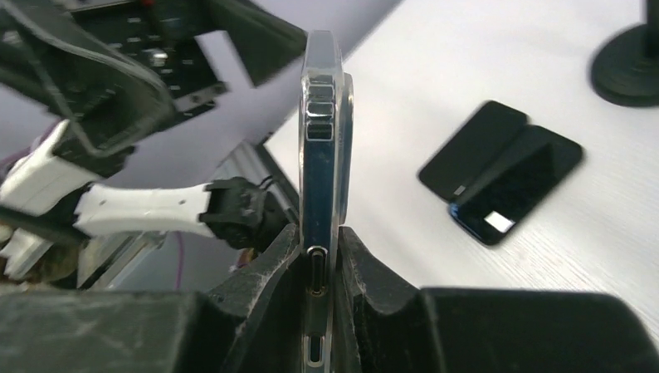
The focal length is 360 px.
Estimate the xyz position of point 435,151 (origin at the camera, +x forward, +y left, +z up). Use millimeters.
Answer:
(506, -149, 49)

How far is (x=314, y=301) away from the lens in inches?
4.23

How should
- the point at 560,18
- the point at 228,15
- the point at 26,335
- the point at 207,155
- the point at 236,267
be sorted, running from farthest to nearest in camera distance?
the point at 207,155, the point at 236,267, the point at 560,18, the point at 228,15, the point at 26,335

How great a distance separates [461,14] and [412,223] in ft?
1.231

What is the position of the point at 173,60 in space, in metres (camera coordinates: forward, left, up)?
(0.256, 0.113, 0.091)

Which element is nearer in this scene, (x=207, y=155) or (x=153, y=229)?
(x=153, y=229)

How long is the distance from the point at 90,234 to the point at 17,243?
2.863 ft

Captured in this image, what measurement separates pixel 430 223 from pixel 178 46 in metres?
0.347

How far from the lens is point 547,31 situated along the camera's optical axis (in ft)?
1.615

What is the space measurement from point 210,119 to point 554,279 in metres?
0.640

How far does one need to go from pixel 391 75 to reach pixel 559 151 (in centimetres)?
31.4

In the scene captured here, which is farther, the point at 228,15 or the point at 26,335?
the point at 228,15

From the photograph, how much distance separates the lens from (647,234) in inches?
13.14

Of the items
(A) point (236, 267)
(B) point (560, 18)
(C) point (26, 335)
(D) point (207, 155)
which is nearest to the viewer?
(C) point (26, 335)

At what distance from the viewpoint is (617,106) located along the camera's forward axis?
0.399m

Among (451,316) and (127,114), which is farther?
(127,114)

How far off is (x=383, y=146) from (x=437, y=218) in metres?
0.157

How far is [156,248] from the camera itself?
2.649ft

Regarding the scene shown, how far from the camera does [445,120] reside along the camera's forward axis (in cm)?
52.0

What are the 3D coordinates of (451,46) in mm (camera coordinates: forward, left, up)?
(579, -198, 226)

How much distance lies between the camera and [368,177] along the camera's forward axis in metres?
0.553

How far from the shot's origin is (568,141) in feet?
1.315

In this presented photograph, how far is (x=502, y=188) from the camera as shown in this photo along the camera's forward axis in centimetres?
41.8
